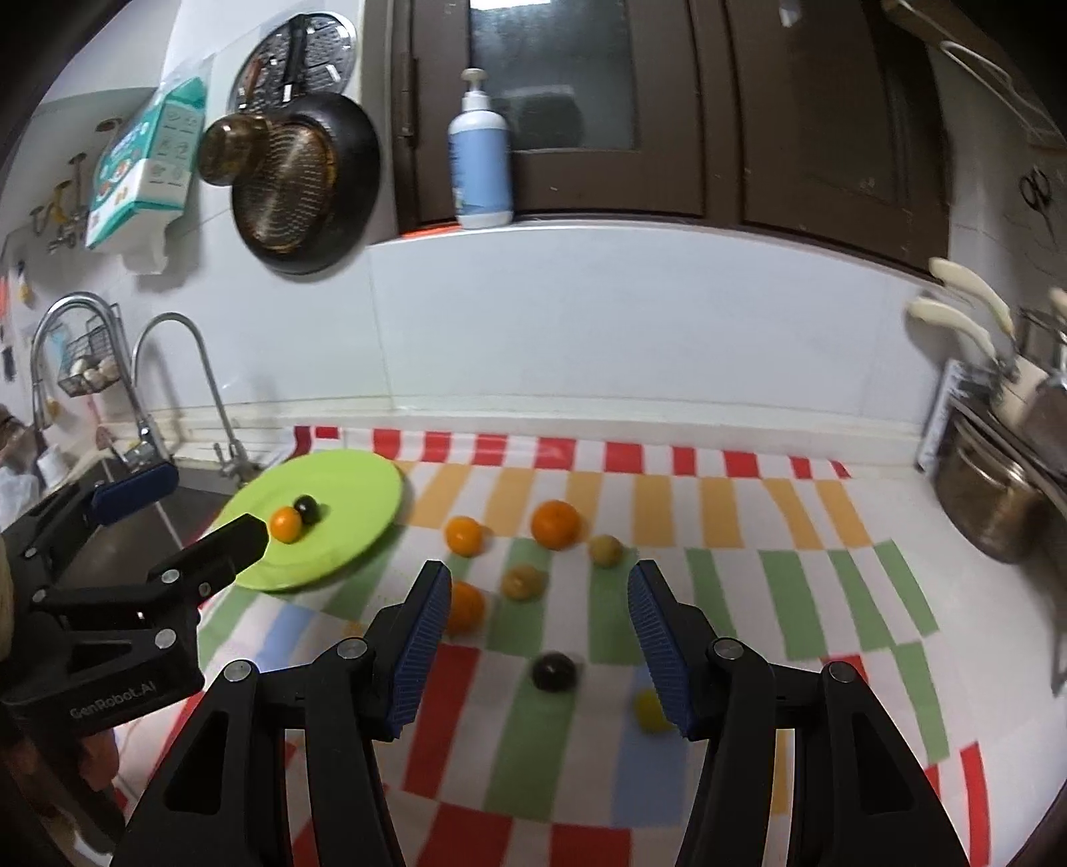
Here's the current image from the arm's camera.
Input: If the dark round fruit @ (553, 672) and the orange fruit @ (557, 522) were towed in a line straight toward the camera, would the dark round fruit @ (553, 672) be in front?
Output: yes
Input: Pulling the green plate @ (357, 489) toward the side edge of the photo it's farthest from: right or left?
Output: right
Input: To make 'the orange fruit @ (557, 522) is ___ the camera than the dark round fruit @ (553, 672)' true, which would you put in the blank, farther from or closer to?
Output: farther from
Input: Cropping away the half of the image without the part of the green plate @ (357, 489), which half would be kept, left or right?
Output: left
